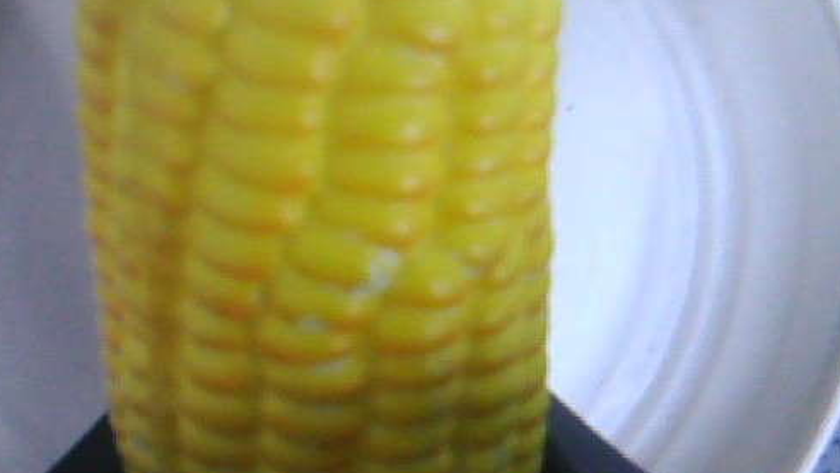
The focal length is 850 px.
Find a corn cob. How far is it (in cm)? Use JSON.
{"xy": [318, 23], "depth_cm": 6.9}
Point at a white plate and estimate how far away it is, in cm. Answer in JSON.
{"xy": [721, 210], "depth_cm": 16.6}
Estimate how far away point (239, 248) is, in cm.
7.6
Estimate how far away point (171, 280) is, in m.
0.08
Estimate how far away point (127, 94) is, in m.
0.08
